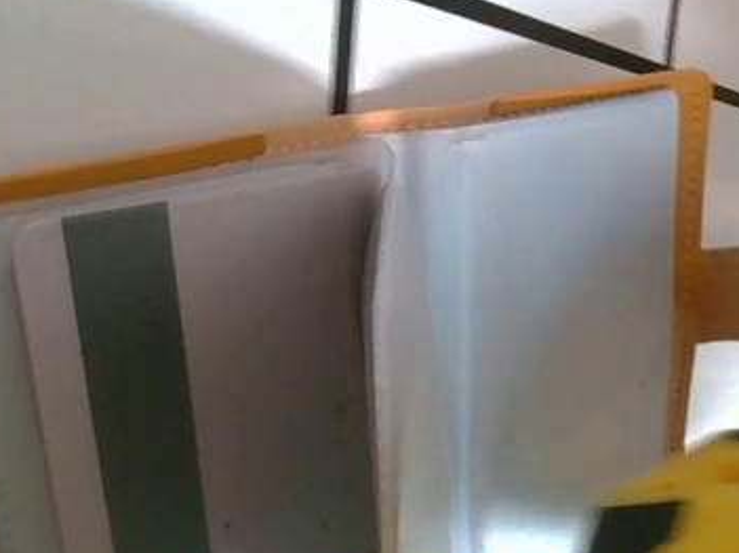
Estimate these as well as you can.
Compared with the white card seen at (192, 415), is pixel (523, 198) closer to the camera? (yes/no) no
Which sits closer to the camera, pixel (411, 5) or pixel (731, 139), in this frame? pixel (411, 5)
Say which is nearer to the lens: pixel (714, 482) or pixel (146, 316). pixel (146, 316)
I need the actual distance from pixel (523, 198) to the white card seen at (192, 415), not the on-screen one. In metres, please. ~0.064m
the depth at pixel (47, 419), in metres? ~0.091m
